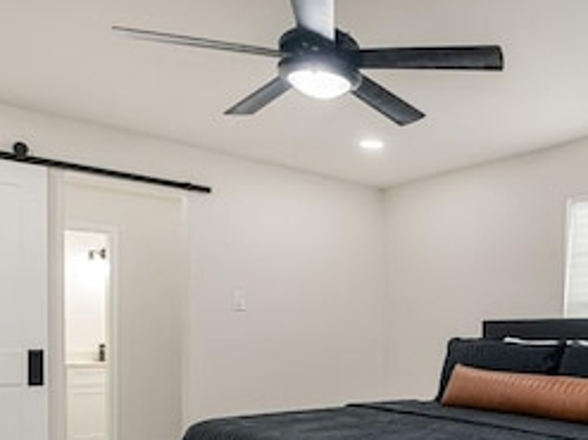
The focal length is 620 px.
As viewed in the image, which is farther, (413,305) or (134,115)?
(413,305)

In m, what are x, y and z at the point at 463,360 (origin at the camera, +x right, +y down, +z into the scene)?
(0.99, 0.81, 3.46)

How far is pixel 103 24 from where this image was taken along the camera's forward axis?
3.05 metres

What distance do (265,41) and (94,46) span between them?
2.60 ft

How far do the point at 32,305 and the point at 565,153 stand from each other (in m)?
3.35

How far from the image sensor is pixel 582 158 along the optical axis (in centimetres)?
382

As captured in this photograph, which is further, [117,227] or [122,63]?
[117,227]

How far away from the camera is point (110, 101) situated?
3958 mm

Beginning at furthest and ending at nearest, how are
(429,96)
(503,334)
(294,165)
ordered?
(294,165) > (503,334) > (429,96)

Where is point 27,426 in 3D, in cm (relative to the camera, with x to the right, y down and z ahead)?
(-145, 121, 388)

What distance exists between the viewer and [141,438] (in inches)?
219

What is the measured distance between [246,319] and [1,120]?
72.0 inches

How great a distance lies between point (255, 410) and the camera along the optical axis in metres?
4.63

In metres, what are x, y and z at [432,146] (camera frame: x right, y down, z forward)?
(0.95, -0.49, 4.25)

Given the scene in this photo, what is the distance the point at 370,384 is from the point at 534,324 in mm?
1800

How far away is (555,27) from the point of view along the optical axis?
101 inches

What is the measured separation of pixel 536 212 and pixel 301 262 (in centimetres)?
187

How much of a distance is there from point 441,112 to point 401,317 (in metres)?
2.11

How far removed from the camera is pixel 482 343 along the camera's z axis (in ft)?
11.3

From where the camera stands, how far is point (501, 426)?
95.9 inches

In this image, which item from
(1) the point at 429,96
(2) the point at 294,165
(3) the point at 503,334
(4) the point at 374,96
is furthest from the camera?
(2) the point at 294,165

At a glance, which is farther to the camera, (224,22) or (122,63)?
(122,63)

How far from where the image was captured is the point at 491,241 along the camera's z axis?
4.39m
